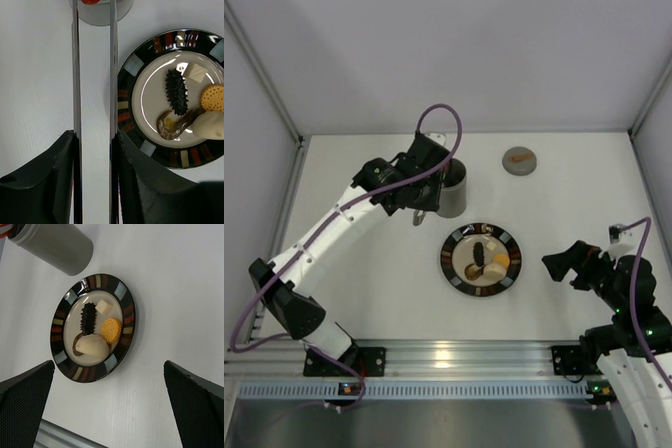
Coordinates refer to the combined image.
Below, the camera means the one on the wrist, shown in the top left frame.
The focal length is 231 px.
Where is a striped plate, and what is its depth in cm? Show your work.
Pixel: (134, 64)
Edges: (186, 29), (186, 167)
Size in the image = 167 − 29 = 138 px
Real size ≈ 22.0 cm
Distance = focal length × real size ÷ size in the image = 231 × 22.0 ÷ 138 = 36.8 cm
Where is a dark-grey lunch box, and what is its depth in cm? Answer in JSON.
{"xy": [102, 15], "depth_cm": 30.1}
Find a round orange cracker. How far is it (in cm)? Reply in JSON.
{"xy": [215, 98], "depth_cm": 36.2}
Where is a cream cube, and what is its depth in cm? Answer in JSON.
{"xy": [196, 72], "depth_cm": 35.5}
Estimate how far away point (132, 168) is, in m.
0.08
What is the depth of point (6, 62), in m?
0.39
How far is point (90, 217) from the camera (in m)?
0.43
